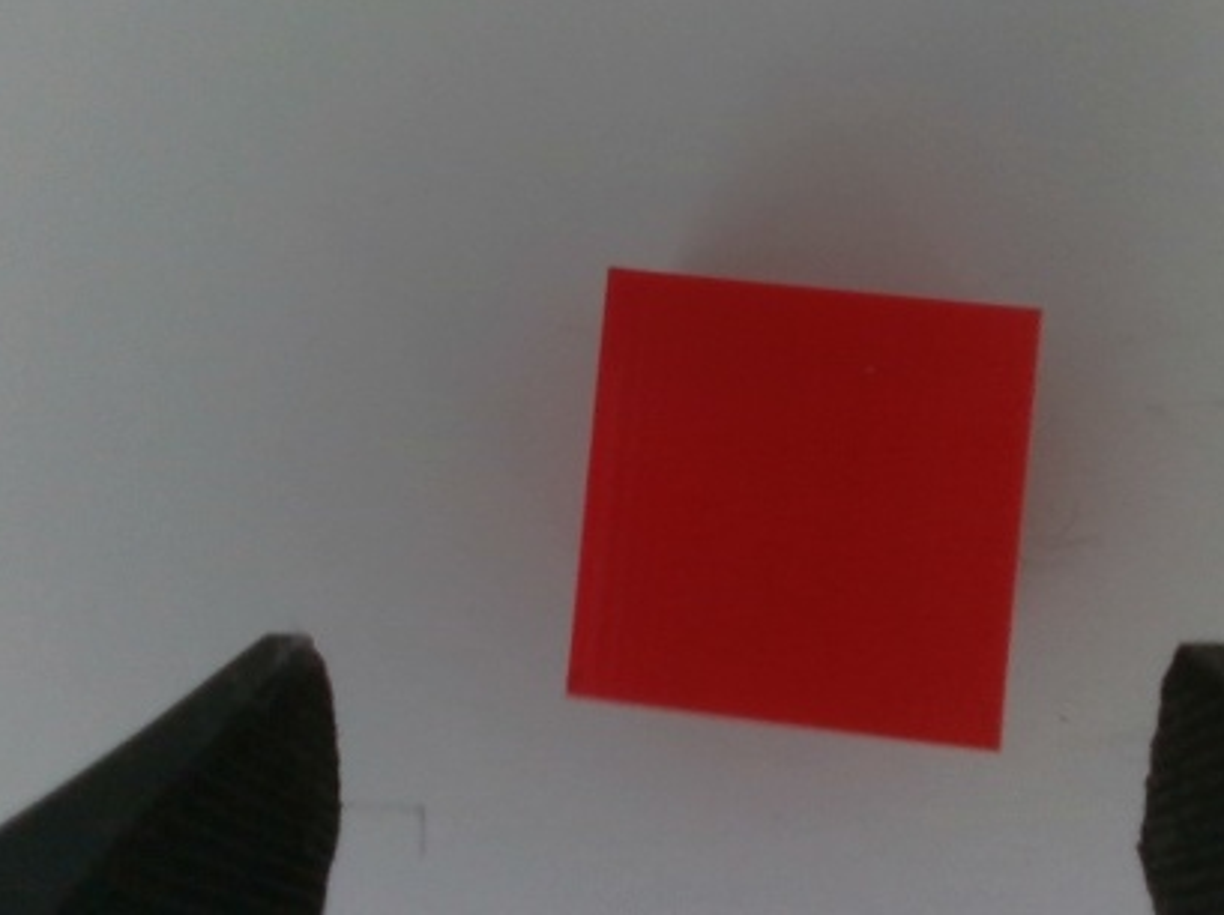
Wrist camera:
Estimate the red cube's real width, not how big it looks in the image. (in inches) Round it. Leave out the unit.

2

